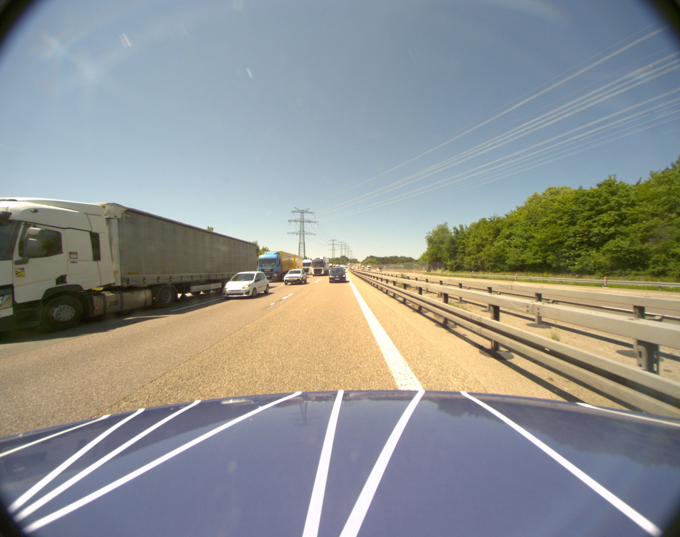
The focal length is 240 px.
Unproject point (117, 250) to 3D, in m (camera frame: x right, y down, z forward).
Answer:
(-7.76, -0.71, 8.28)

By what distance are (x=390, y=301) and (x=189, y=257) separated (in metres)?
10.3

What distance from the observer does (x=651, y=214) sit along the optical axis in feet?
89.9

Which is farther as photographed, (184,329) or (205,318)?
(205,318)

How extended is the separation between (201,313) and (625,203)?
4303cm

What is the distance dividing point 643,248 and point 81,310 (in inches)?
1678

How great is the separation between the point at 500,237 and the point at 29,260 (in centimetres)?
5515

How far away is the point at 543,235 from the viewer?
36.1 meters

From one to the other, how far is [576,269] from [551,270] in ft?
12.5

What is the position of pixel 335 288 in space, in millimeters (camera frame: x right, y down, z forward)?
(-427, 1374, 18819)

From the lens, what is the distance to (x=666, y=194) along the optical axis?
25.1 m

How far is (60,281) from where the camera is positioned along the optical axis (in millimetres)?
6619

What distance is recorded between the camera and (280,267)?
29894mm

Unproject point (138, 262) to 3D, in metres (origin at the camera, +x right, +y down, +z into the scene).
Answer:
(-7.70, -0.32, 9.06)

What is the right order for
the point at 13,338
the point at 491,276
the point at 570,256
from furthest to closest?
the point at 491,276 > the point at 570,256 > the point at 13,338

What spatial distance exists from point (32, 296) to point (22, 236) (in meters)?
1.50

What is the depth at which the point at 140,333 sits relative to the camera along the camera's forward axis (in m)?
6.72

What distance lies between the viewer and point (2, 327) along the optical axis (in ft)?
18.0

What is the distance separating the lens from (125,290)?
28.0 ft

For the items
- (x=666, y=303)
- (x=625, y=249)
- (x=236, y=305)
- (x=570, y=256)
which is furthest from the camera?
(x=570, y=256)

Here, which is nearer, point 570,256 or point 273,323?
point 273,323

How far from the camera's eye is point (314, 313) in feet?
29.2

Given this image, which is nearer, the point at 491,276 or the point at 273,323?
the point at 273,323
